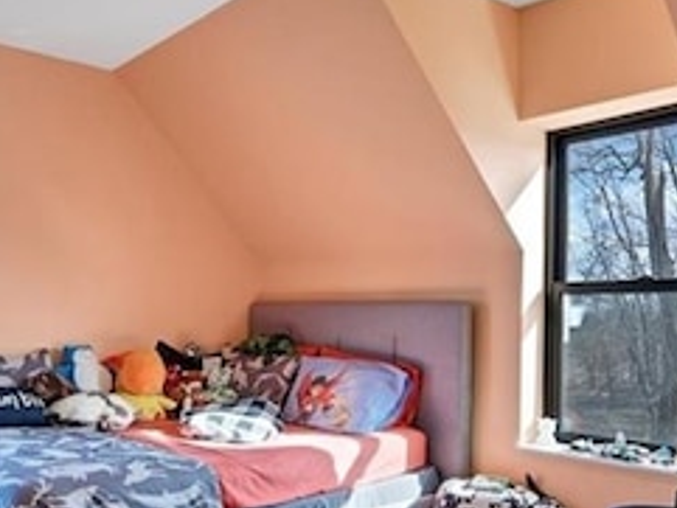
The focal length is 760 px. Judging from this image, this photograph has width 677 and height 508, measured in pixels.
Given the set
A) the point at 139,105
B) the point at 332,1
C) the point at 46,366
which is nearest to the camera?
the point at 332,1

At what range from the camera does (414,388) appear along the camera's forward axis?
12.7ft

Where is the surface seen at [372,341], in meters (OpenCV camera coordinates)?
(0.17, 0.49, 4.14)

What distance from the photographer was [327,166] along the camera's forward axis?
4.04m

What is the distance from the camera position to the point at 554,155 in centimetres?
378

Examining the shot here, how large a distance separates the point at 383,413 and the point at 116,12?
2.31 meters

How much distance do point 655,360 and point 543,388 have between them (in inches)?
20.9

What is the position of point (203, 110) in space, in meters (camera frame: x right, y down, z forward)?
(-0.77, -0.79, 4.25)

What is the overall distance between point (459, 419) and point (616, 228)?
3.75 ft

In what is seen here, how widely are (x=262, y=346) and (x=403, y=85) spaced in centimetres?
179

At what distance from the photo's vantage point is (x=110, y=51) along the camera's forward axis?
13.4 ft

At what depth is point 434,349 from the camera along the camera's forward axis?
12.7 feet

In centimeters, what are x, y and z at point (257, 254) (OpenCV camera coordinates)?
(-56, 1, 501)

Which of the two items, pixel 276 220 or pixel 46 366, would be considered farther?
pixel 276 220

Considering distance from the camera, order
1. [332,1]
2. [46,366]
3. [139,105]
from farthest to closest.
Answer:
[139,105] > [46,366] > [332,1]

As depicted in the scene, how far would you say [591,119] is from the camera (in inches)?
140

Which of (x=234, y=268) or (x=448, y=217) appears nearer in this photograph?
(x=448, y=217)

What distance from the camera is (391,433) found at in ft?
12.0

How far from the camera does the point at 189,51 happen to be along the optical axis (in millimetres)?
3937

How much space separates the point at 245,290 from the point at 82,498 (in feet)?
8.67

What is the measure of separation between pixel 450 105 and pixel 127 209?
6.67ft

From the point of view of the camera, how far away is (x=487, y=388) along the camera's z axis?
3744mm

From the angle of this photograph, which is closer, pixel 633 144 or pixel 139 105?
pixel 633 144
